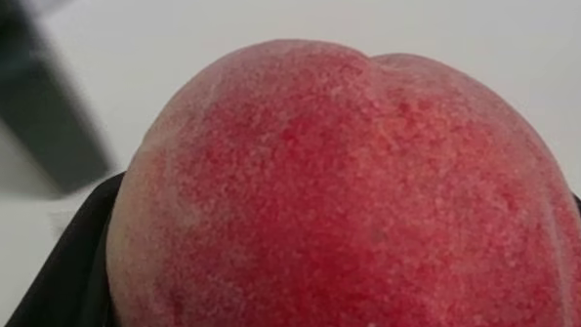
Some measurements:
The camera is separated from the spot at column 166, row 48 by 404mm.
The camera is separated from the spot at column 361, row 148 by 74mm.
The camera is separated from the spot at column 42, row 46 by 274mm.
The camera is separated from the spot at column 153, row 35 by 409mm.
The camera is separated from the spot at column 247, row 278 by 71mm.
